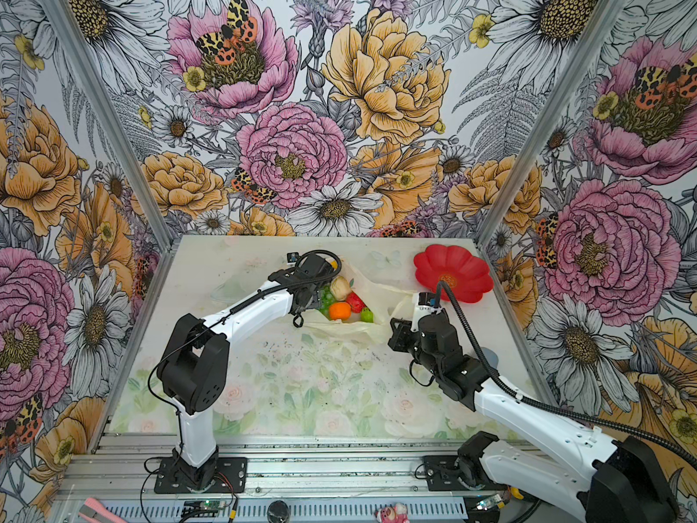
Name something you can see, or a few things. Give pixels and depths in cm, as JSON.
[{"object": "red flower-shaped plate", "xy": [466, 276], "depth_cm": 113.7}]
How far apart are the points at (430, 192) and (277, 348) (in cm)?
72.0
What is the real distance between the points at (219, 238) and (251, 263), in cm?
19.5
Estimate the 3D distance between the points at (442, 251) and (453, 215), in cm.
14.7
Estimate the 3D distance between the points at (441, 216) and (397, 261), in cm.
23.9
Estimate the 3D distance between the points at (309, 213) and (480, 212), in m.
0.614
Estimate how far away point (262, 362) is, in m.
0.936
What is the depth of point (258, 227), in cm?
124.0
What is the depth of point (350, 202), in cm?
114.9
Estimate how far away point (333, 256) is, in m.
0.801
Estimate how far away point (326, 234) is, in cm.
127.2
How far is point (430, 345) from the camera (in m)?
0.637
